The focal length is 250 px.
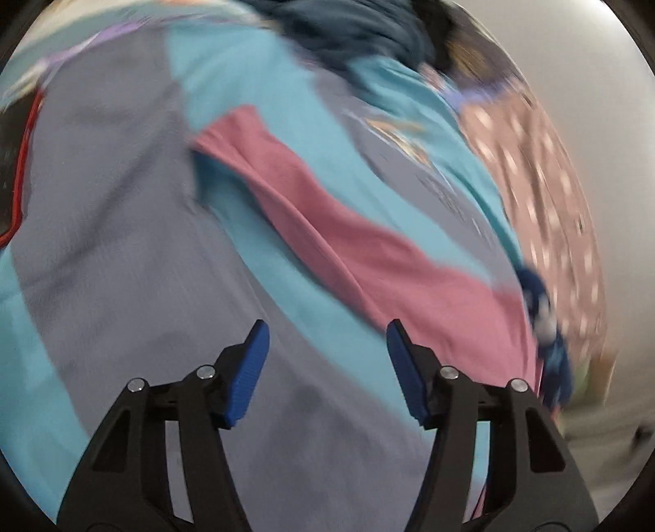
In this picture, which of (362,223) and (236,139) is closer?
(236,139)

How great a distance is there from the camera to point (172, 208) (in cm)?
14.4

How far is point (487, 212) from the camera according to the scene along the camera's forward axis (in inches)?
18.20

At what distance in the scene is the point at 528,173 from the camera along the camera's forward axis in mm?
693

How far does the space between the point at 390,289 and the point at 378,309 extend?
2.6 cm

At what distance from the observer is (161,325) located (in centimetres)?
11.8

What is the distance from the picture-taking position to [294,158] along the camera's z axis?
21.0 cm

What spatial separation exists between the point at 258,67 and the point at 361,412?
33.3cm

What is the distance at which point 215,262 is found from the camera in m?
0.155

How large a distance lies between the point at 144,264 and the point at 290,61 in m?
0.345

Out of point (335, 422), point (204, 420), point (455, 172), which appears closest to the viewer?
point (204, 420)

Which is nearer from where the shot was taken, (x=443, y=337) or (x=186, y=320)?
(x=186, y=320)

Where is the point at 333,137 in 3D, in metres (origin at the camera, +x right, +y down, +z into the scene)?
(0.007, -0.153, 0.292)

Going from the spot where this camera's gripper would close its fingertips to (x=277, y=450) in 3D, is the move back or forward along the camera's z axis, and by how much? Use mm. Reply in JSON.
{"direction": "back", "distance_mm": 20}

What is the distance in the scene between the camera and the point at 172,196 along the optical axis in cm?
14.6

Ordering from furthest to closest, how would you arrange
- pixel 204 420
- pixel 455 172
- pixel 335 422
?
pixel 455 172 > pixel 335 422 > pixel 204 420

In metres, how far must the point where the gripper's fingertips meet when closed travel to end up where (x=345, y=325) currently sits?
0.044

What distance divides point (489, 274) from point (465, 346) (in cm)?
15.2

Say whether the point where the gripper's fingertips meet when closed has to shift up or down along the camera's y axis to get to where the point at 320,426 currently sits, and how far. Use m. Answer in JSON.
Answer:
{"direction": "down", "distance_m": 0.064}

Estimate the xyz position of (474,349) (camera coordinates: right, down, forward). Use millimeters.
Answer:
(138, 85, 195)

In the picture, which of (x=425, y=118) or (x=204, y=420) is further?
(x=425, y=118)

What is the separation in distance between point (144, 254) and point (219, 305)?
2.30 inches

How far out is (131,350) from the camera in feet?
0.336

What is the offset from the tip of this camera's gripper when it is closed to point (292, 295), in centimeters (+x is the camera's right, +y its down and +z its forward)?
(-2.4, -1.0, 4.0)

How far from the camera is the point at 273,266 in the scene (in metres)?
0.175

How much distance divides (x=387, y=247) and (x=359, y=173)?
0.118 meters

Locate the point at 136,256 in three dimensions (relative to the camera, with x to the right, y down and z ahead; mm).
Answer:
(-117, -1, 121)
